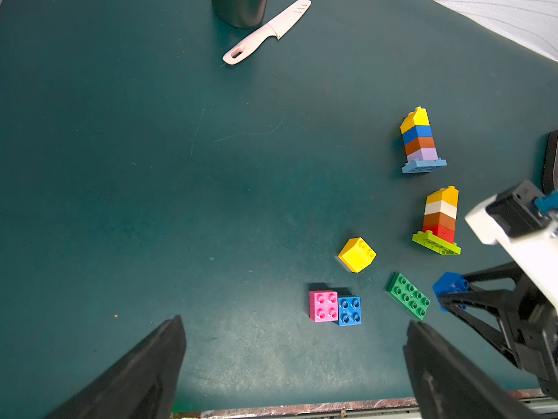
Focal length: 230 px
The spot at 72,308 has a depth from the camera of 254mm.
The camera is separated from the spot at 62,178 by 272mm.
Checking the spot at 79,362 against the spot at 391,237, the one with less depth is the spot at 79,362.
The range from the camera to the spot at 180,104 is 313mm.
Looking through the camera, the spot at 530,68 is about 509mm away.
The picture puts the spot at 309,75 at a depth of 364mm.
